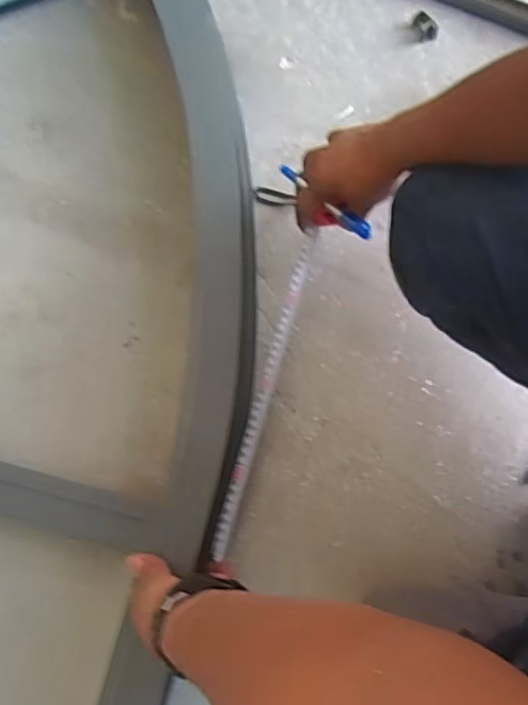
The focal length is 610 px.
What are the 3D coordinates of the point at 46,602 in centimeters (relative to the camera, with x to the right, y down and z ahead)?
(-23.0, 26.9, 67.8)

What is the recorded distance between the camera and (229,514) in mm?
632

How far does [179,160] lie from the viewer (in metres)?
0.81

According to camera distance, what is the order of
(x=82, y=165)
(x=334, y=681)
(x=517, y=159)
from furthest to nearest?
(x=82, y=165) > (x=517, y=159) > (x=334, y=681)

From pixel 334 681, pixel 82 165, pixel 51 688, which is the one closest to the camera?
pixel 334 681

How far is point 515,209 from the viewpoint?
1.454 feet

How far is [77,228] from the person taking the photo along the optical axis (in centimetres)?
82.2

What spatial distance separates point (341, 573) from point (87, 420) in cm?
33.6

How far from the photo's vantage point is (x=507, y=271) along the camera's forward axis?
436 mm

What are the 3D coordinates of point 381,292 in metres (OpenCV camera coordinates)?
(0.148, -0.073, 0.736)

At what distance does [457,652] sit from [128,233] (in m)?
0.68

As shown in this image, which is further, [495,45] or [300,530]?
[495,45]

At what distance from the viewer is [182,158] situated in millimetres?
811

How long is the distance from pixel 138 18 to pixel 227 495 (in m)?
0.68

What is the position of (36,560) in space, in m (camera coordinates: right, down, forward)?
(-0.246, 0.230, 0.696)

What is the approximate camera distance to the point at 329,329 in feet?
2.40

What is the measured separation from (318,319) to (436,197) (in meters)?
0.26

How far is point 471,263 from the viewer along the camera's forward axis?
464 mm

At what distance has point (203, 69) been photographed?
0.83 m

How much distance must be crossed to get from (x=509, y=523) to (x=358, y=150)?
42.5cm

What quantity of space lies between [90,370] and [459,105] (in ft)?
1.67

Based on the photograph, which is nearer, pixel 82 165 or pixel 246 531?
pixel 246 531

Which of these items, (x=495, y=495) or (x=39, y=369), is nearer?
(x=495, y=495)
